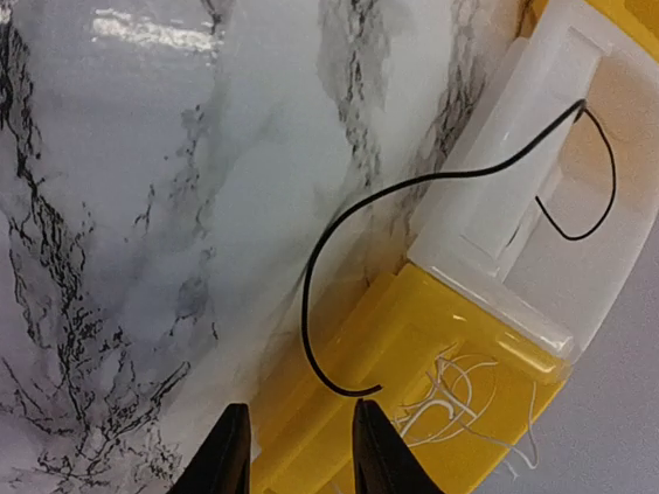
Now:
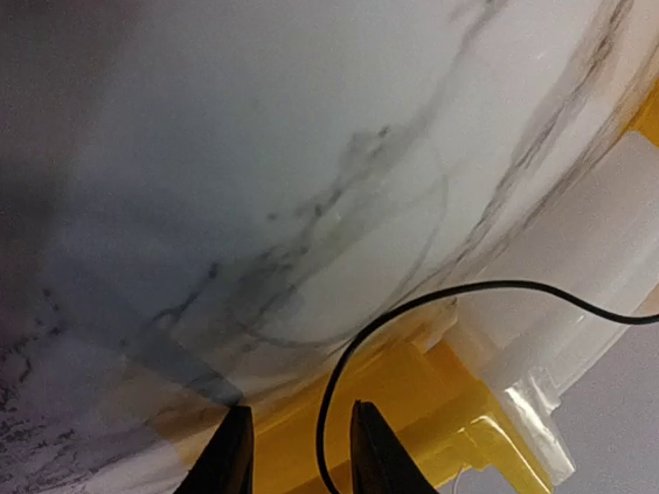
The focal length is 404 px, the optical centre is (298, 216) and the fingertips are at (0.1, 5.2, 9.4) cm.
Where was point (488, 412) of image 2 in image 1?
[425, 287]
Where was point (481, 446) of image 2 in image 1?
[441, 322]
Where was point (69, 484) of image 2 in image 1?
[143, 422]
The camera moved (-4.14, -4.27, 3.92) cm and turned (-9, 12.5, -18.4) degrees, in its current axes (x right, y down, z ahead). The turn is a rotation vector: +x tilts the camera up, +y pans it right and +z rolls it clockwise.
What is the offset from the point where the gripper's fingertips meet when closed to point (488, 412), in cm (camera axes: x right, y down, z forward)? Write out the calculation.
In image 1: (425, 287)
Lens distortion: too large to triangulate
Depth ≈ 8.6 cm
Right of the camera ≈ 4.8 cm
Down from the camera ≈ 4.9 cm
Offset = (right, down, depth) - fingertips = (4.8, 4.9, 8.6) - (0.1, 5.2, 9.4) = (4.7, -0.3, -0.8) cm
Between the fingers? maybe
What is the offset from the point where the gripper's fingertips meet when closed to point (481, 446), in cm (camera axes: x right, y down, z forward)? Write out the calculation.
In image 1: (441, 322)
Lens distortion: too large to triangulate
Depth ≈ 8.9 cm
Right of the camera ≈ 4.9 cm
Down from the camera ≈ 6.2 cm
Offset = (right, down, depth) - fingertips = (4.9, 6.2, 8.9) - (0.1, 5.2, 9.4) = (4.8, 1.0, -0.5) cm
Between the fingers? maybe
